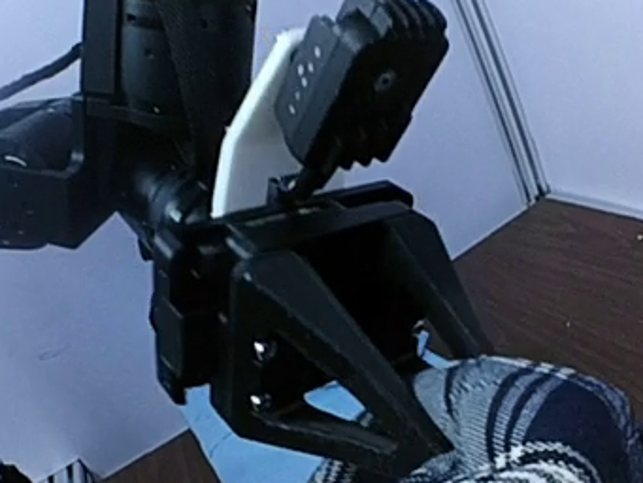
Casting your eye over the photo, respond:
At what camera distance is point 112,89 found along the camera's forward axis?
0.25m

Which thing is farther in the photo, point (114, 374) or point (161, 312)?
point (114, 374)

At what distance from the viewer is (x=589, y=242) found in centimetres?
69.5

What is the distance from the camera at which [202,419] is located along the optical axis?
2.049 ft

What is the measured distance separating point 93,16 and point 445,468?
0.21 meters

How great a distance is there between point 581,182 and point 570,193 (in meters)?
0.03

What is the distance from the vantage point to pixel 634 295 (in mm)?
576

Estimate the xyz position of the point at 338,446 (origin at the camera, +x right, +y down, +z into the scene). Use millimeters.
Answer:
(5, 58, 176)

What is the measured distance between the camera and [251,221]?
20.2cm

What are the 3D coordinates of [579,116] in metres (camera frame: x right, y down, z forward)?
(0.322, -0.155, 0.742)

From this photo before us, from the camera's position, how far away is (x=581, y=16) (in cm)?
65.3

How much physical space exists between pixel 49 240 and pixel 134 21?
106mm

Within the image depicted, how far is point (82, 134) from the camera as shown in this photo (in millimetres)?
257

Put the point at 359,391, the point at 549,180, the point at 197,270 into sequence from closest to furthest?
the point at 359,391 → the point at 197,270 → the point at 549,180

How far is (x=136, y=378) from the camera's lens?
2.439 ft

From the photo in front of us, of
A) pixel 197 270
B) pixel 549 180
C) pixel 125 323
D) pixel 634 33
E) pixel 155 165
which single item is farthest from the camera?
pixel 549 180

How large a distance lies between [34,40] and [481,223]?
0.63m

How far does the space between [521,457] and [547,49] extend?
708 millimetres

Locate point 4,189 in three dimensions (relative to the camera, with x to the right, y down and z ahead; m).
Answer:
(-0.144, -0.023, 0.266)

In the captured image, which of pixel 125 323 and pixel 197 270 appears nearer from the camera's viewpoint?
pixel 197 270

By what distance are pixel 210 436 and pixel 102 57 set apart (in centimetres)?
43.5

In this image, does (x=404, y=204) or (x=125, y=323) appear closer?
(x=404, y=204)

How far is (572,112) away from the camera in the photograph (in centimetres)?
75.0
